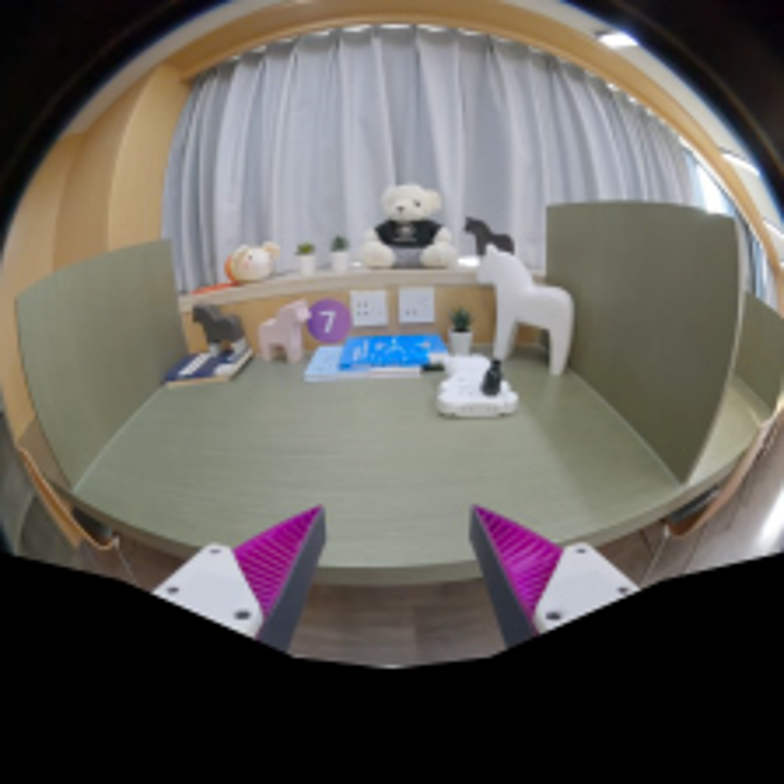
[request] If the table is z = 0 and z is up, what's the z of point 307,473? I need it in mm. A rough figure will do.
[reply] 0
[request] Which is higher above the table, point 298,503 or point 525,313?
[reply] point 525,313
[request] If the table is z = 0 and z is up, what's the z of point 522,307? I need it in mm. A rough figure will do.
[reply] 132
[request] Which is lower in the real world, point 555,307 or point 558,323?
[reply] point 558,323
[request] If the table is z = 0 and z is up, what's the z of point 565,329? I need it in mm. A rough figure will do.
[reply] 107
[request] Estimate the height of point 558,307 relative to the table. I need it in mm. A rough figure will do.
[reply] 149
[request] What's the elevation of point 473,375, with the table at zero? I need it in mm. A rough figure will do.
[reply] 47
